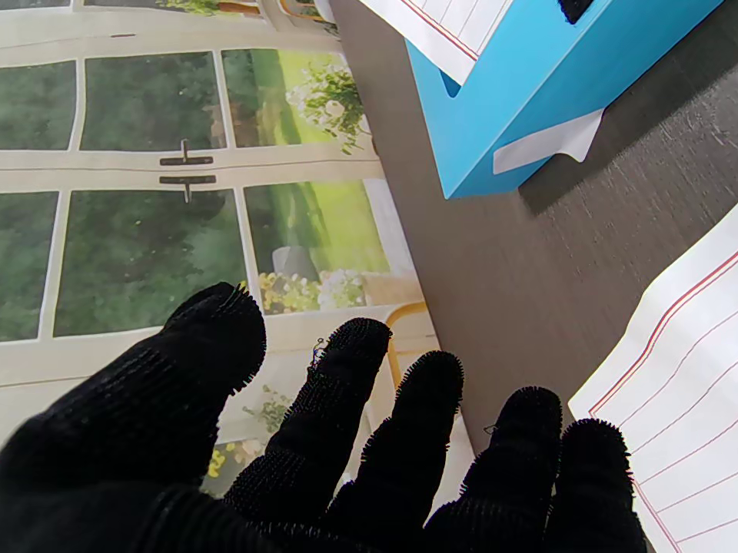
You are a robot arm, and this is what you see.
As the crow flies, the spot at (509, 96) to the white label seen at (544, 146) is 0.055 metres.
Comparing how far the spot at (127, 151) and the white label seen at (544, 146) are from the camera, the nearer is the white label seen at (544, 146).
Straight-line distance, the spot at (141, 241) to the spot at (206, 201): 0.094 metres.
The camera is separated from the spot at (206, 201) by 0.525 metres.
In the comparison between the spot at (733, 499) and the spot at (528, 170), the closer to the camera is the spot at (733, 499).
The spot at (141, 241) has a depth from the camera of 0.476 metres.
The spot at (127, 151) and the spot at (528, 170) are 0.490 metres apart.
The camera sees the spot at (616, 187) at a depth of 0.243 metres.
